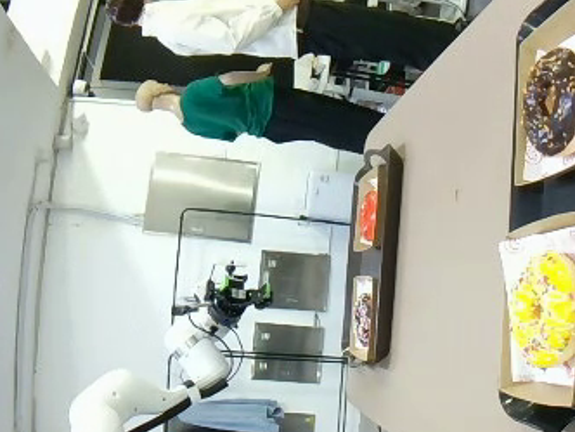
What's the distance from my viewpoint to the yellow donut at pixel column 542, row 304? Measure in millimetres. 451 mm.
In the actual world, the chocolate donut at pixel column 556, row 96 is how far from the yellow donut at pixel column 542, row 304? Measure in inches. 6.7 in.
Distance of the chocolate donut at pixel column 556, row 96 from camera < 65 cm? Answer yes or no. Yes.
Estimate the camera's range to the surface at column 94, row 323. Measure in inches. 171.7 in.
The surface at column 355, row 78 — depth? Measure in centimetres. 333.5 cm.
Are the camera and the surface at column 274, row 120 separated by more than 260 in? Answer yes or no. No.
